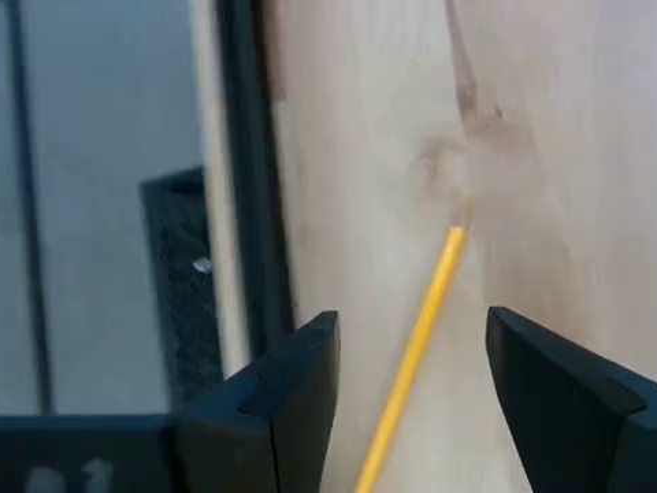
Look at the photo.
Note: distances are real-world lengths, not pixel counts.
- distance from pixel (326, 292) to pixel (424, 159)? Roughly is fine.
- 8 centimetres
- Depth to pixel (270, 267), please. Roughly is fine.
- 23 centimetres
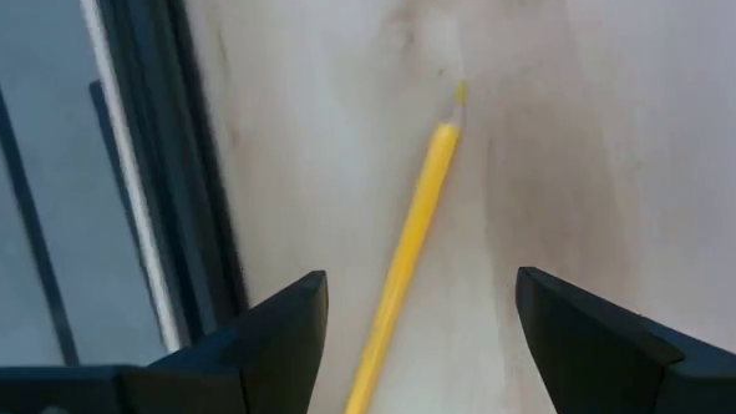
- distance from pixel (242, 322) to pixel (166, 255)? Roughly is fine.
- 9 centimetres
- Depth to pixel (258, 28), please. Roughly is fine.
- 14 centimetres
